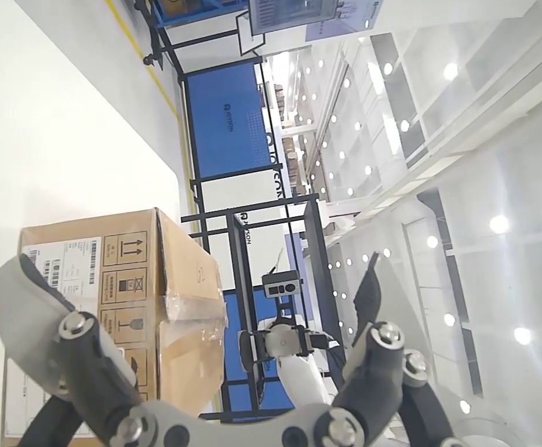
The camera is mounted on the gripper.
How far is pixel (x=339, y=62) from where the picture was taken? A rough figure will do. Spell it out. Fifteen feet.
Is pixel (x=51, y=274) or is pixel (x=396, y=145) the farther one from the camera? Pixel (x=396, y=145).
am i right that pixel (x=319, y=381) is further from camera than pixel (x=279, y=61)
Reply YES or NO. NO.
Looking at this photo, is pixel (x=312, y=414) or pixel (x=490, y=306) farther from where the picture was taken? Pixel (x=490, y=306).
